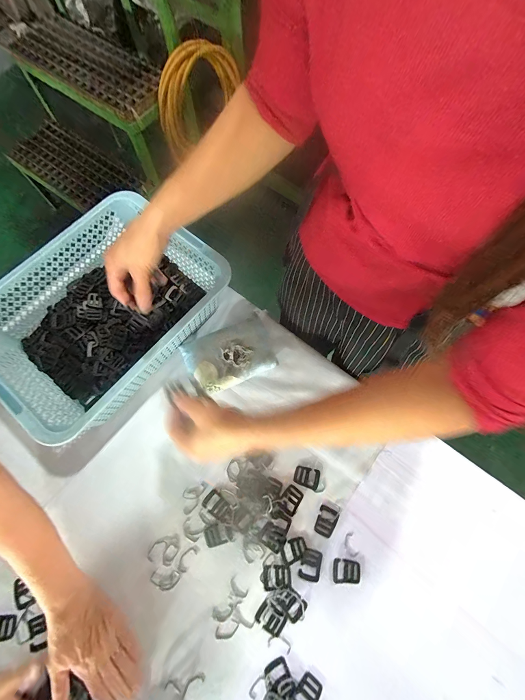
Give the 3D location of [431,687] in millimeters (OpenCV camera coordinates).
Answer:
(245, 490, 423)

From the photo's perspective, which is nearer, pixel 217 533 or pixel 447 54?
pixel 447 54

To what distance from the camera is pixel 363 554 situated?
46.7cm

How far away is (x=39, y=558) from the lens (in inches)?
16.36

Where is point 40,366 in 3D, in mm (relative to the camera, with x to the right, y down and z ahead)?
(-414, 31, 543)

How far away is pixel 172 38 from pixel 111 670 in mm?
1530

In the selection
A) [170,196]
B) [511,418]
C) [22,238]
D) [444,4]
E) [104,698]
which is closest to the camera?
[444,4]

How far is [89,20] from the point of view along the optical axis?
4.428ft

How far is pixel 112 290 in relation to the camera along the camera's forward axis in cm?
38.4

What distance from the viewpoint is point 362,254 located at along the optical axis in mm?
351

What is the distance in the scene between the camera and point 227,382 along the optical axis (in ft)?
1.733

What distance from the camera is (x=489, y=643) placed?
1.447 feet

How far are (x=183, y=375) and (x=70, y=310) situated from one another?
247mm

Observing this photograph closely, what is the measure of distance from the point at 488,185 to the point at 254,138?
10.33 inches

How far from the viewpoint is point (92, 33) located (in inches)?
54.34

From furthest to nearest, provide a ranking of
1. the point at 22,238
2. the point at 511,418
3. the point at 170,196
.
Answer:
the point at 22,238 → the point at 170,196 → the point at 511,418

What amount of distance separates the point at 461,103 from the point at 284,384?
44.9 centimetres

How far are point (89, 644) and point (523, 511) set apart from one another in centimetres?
74.7

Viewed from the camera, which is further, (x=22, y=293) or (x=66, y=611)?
(x=22, y=293)

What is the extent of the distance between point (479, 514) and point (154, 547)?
59.1cm

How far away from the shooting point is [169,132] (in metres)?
1.034

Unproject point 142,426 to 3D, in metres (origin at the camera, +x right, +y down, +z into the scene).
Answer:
(-0.219, 0.139, 0.531)

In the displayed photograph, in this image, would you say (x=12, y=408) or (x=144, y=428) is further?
(x=144, y=428)
